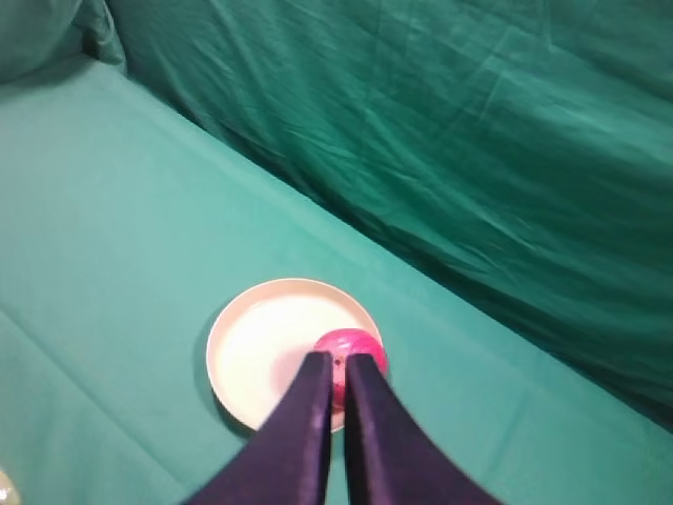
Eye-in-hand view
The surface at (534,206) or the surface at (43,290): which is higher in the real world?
The surface at (534,206)
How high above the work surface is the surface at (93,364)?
0.0 cm
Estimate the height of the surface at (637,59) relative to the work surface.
32.0 cm
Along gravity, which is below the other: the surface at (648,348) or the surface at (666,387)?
The surface at (666,387)
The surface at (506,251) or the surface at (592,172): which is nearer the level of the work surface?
The surface at (506,251)
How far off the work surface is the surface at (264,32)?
17.5 cm
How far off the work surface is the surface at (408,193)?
7.2 cm
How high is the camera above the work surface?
50.7 cm
